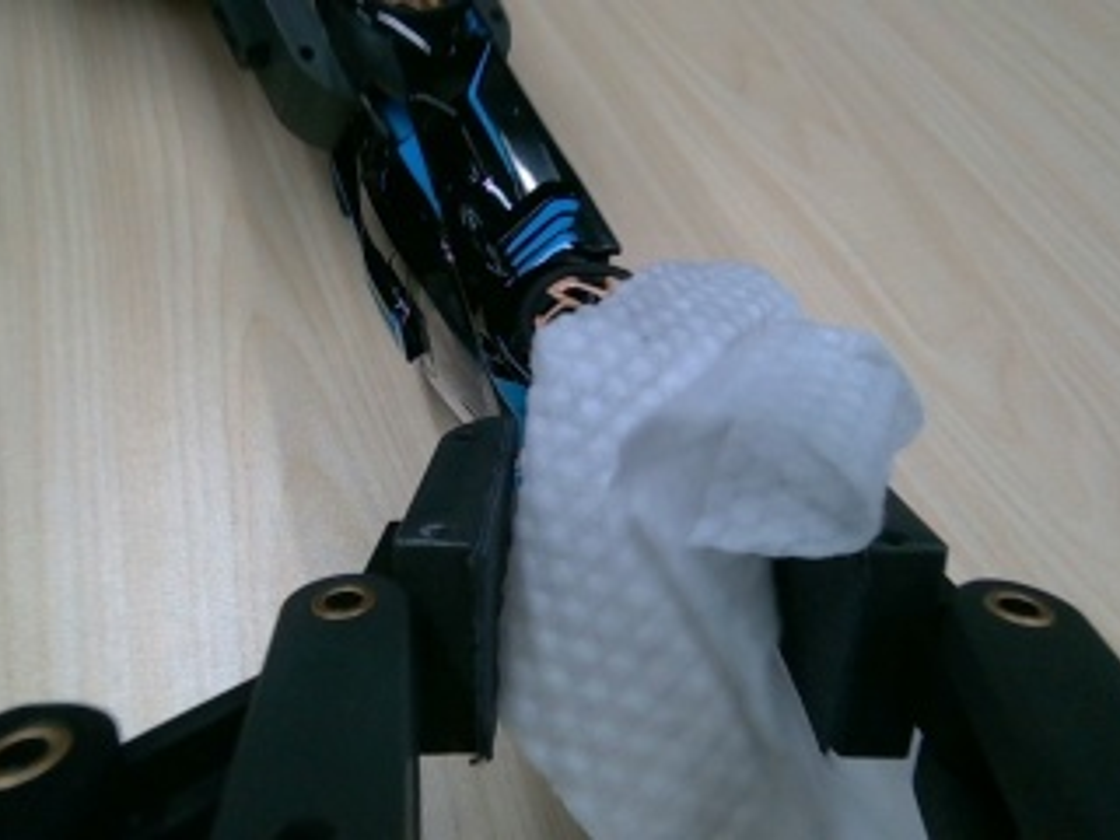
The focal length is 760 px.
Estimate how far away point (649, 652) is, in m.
0.079
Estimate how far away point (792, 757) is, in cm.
8.2
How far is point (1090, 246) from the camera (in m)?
0.230
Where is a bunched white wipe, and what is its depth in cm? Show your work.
Location: (677, 474)
Edge pixels: (516, 551), (855, 551)
Size in the image = 855 - 516 = 339 px
True size ~ 3.5 cm
Distance = focal length * true size / size in the image = 760 * 3.5 / 339 = 7.8 cm
